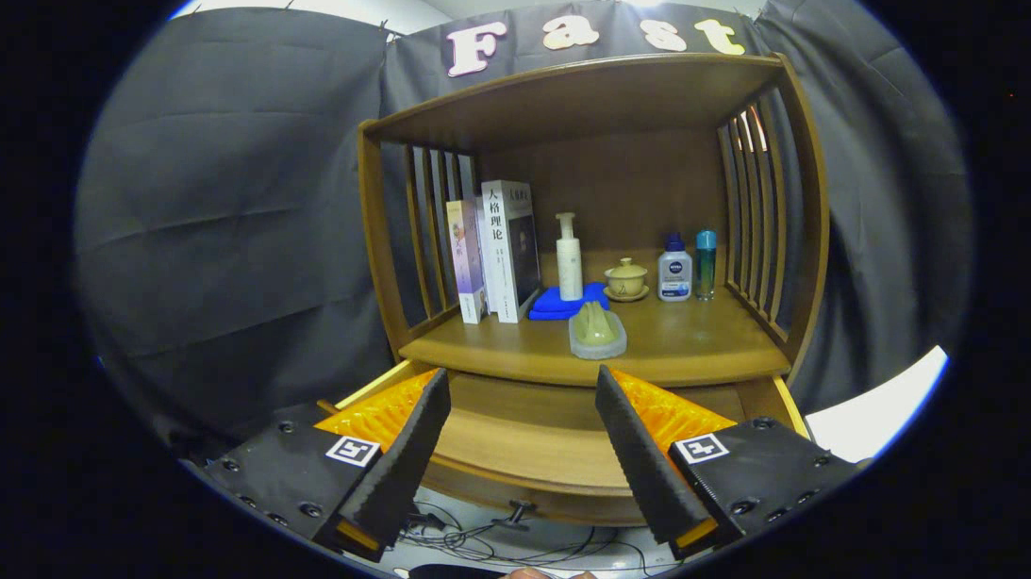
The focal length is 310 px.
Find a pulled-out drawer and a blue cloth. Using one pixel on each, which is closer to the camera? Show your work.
Pulled-out drawer: pixel (520, 447), depth ≈ 30.8 cm
Blue cloth: pixel (558, 306), depth ≈ 50.4 cm
Comparison: 30.8 < 50.4
Answer: pulled-out drawer
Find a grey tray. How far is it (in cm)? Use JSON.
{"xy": [597, 334], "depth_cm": 35.3}
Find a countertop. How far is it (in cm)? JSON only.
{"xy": [700, 353], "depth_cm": 31.9}
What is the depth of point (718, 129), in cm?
47.6
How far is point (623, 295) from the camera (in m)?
0.53
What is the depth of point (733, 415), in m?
0.28
